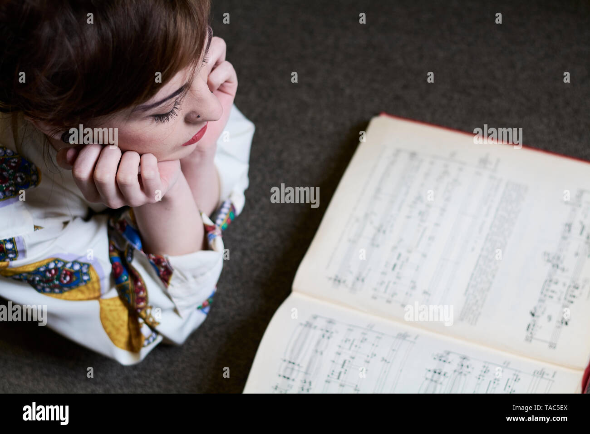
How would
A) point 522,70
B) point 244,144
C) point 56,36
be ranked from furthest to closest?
point 522,70, point 244,144, point 56,36

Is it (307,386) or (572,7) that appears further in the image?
(572,7)

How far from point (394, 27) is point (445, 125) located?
0.83 ft

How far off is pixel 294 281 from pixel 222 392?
162 mm

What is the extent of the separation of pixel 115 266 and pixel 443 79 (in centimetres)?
63

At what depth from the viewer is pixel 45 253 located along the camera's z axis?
25.1 inches

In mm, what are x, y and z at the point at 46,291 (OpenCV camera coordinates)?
(-284, 85, 654)

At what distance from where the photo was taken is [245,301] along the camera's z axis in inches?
30.3

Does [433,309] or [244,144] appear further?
[244,144]

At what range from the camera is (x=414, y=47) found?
103 cm

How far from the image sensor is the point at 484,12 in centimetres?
107

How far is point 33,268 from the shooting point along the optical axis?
2.07 feet

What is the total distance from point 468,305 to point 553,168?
25cm

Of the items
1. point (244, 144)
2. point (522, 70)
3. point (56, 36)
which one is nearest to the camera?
point (56, 36)

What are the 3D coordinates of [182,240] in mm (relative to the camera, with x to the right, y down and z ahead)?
(-131, 28, 664)

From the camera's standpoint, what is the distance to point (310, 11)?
1.11 meters

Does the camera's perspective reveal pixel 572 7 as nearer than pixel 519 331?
No

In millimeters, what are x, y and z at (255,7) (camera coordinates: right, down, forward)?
(-77, -410, 1124)

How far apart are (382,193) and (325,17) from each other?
0.45 meters

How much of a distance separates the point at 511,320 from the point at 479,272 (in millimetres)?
71

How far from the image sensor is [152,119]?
1.62 feet

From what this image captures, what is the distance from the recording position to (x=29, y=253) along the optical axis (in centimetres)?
63

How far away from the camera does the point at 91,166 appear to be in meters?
0.53
